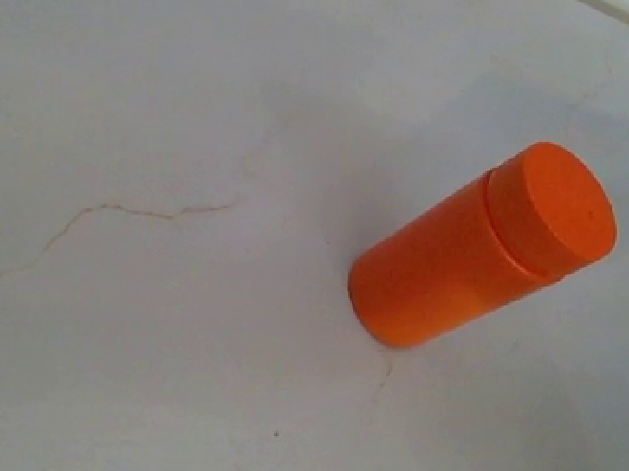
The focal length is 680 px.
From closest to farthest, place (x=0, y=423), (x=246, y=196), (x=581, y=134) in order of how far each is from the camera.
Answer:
(x=0, y=423) → (x=246, y=196) → (x=581, y=134)

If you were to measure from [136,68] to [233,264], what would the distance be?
0.344ft

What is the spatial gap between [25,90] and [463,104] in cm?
28.7

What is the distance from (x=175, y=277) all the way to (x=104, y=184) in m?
0.05

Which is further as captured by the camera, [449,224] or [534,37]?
[534,37]

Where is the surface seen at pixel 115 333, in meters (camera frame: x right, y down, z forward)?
(-0.077, 0.038, 0.255)

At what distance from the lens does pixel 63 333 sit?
0.796ft

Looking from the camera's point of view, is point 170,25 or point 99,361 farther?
point 170,25

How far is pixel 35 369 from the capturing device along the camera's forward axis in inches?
9.10

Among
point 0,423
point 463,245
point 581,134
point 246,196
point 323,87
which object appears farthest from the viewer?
point 581,134

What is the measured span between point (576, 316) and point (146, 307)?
281 millimetres

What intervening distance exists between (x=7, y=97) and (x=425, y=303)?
0.20 metres

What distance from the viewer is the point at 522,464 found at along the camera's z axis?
1.148 feet

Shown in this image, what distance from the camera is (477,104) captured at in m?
0.47

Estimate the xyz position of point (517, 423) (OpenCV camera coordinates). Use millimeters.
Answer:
(104, 98, 361)

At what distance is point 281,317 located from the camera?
0.30 meters

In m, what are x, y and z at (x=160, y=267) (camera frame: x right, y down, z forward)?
(-0.064, 0.013, 0.279)

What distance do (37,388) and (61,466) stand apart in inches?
1.11

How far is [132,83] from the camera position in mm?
312

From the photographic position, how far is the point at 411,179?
0.40 meters

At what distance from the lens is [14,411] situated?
0.726 feet

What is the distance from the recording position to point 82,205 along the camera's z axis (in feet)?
0.89
